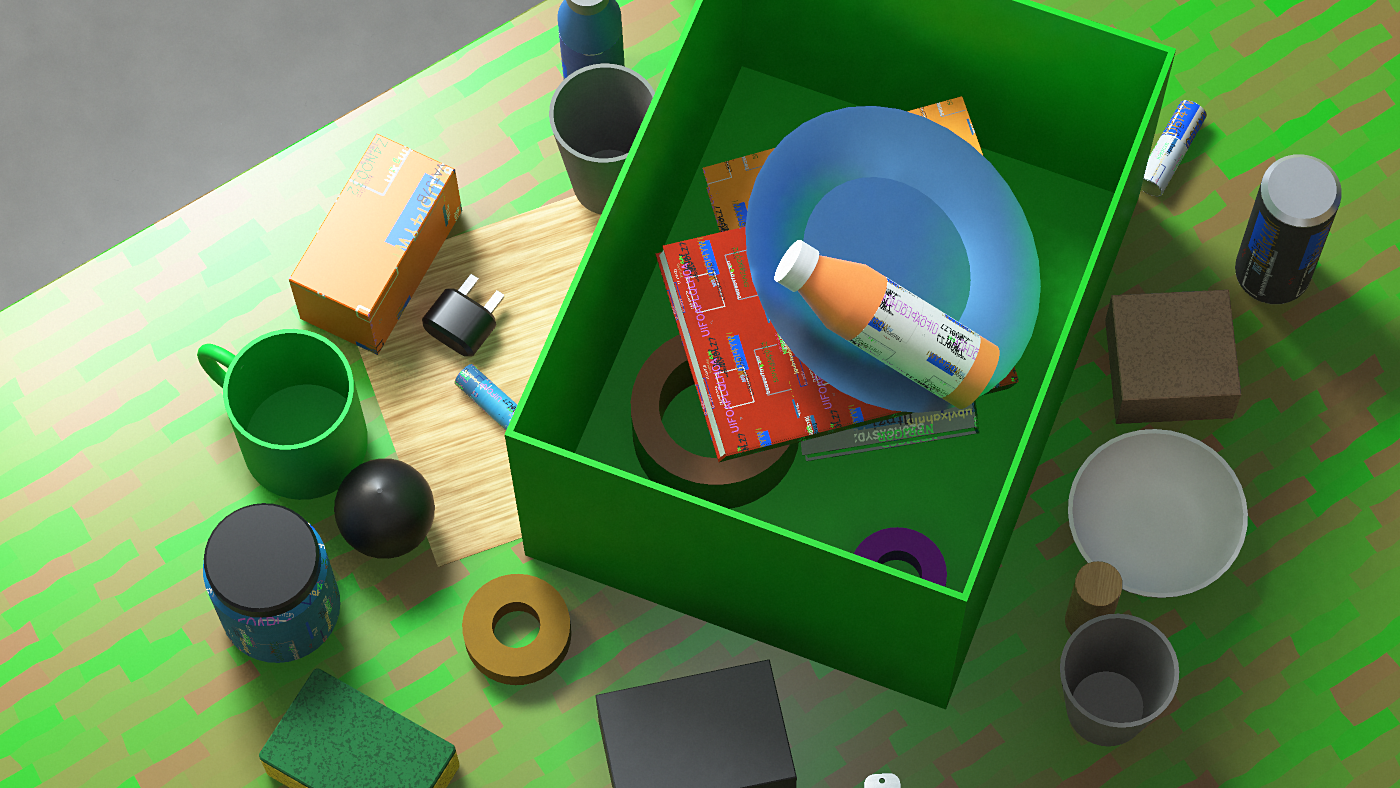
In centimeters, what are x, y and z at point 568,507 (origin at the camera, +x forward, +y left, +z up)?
(216.5, 8.4, -7.2)

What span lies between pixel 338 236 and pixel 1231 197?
622 millimetres

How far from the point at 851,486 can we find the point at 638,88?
306mm

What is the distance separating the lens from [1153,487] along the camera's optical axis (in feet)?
7.54

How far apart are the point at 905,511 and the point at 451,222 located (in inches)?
14.85

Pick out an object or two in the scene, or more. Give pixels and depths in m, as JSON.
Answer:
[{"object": "can", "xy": [1287, 228], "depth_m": 2.239}, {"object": "ball", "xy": [384, 508], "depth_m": 2.233}]

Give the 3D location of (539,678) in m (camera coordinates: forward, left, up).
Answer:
(2.252, 0.106, -0.188)

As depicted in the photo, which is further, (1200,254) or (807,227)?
(1200,254)

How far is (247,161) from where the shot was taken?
3310 millimetres

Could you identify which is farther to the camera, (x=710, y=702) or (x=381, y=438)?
(x=381, y=438)

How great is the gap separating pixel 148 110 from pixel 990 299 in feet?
4.44

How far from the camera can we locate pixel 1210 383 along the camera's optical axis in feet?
7.49

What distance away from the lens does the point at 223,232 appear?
93.79 inches

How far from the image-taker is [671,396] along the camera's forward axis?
232.0cm

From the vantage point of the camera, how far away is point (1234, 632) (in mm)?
2264

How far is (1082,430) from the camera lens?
231.9 centimetres

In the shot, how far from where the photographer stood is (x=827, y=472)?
90.80 inches
